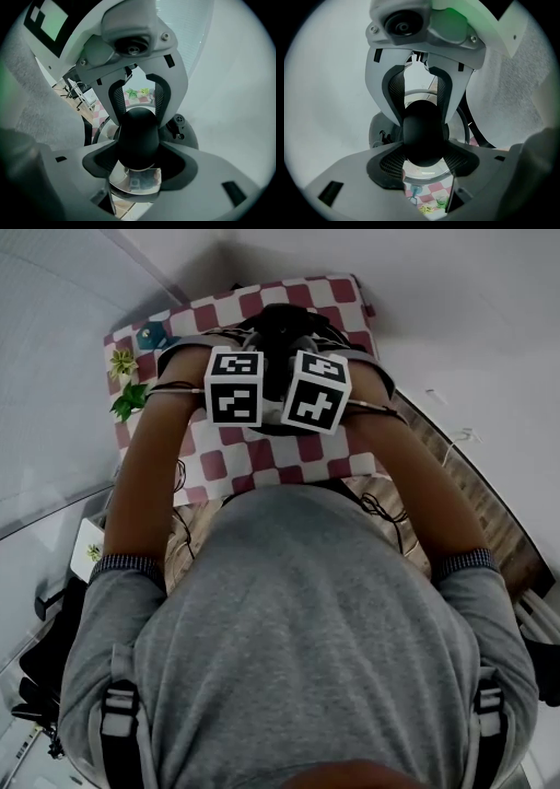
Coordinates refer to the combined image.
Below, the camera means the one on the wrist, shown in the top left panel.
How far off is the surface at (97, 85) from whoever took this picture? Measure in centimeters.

8.6 cm

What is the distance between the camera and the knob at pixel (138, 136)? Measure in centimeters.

8.2 cm

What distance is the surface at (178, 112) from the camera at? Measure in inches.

28.1 in

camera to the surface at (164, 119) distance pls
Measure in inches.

4.1 in

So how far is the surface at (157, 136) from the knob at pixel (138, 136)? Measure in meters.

0.026 m

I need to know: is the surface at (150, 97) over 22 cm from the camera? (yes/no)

yes

